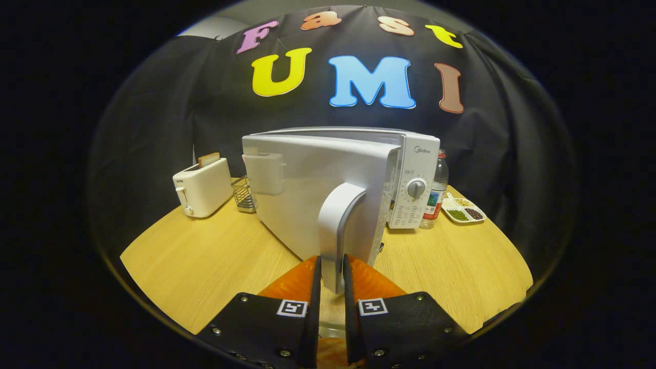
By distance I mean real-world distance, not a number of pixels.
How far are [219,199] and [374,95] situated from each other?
0.74 meters

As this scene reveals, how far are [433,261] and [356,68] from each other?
2.607 ft

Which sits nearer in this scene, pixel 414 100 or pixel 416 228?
pixel 416 228

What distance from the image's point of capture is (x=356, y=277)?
0.10m

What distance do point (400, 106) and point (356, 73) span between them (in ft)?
0.80

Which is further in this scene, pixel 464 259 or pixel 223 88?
pixel 223 88

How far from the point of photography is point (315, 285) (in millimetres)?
90

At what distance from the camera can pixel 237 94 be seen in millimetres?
625

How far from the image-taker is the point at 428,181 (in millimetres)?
293

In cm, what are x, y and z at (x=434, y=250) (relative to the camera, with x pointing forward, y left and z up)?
(29.4, -21.9, -14.7)

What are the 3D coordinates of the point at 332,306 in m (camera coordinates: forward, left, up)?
(0.192, 0.000, -0.196)

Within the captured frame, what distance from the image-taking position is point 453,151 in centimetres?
57.1

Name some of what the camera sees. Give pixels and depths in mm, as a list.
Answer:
- tabletop [205,261]: 255 mm
- microwave [359,179]: 122 mm

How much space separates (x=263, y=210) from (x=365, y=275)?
277 millimetres

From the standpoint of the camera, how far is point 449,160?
0.59 meters

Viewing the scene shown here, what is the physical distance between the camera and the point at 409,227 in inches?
13.92

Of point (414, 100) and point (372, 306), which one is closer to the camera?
point (372, 306)

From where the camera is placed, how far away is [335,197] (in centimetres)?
12.1
